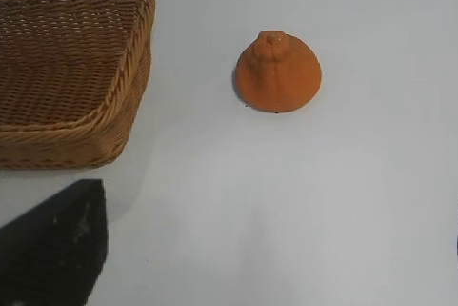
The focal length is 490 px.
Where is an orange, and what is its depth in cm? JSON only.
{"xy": [279, 71], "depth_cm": 49.8}
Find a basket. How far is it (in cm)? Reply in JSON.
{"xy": [64, 75], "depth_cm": 57.3}
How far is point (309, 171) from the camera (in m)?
0.47
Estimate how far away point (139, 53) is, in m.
0.48
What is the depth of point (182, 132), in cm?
51.1
